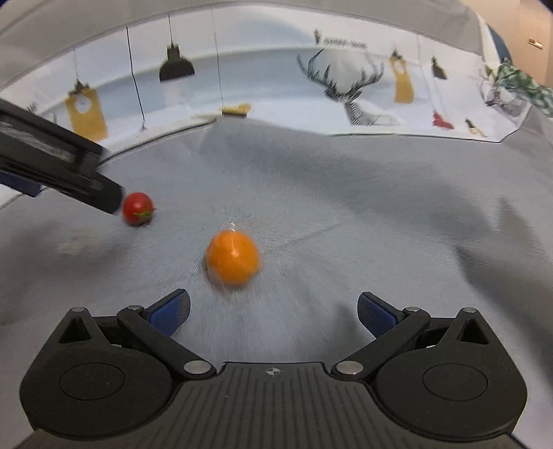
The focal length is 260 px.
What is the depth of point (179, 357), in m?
0.060
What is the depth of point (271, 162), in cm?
26.3
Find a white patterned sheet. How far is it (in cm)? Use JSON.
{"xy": [346, 86], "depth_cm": 41.9}
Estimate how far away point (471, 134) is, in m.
0.465
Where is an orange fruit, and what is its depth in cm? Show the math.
Pixel: (232, 259)
Endpoints: (232, 229), (232, 287)
Size in the image = 287 - 229 = 58 px
Physical size ≈ 3.9 cm
Distance from the camera = focal length · physical size / size in the image = 260 · 3.9 / 58 = 17.5 cm
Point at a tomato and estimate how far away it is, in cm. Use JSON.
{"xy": [138, 208], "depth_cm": 20.2}
